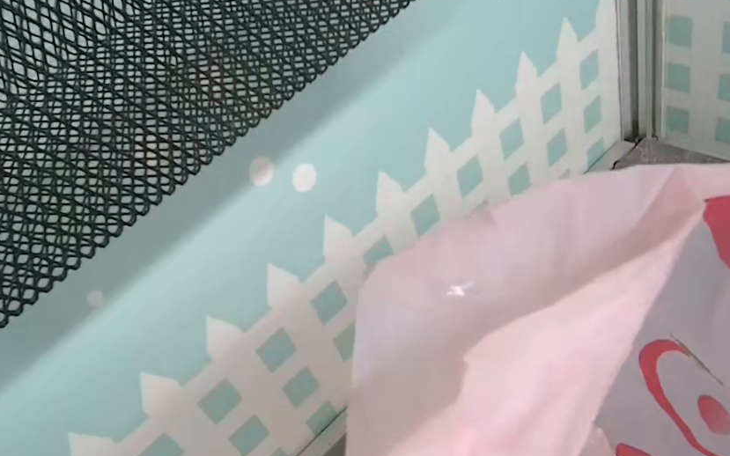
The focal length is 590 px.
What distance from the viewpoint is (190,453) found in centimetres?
46.8

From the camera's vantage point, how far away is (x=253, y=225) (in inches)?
17.59

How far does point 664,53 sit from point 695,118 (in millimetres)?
77

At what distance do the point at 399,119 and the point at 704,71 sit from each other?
1.152 ft

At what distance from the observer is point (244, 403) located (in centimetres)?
48.8

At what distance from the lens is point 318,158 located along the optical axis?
1.527ft

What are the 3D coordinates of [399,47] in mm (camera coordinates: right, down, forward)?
(28, -128, 482)

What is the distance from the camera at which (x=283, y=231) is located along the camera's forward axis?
46.4 cm

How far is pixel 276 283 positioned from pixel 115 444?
0.164 meters

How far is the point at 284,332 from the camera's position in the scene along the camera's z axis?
1.618ft

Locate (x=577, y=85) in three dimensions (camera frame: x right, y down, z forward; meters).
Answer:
(0.222, -0.134, 0.633)

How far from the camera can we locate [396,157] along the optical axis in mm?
513

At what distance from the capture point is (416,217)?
54.7 centimetres

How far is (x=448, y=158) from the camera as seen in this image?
21.69 inches

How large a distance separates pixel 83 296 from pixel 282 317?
0.157 meters

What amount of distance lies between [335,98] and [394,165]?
8.3cm

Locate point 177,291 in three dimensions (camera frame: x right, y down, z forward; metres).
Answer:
(-0.134, 0.044, 0.424)
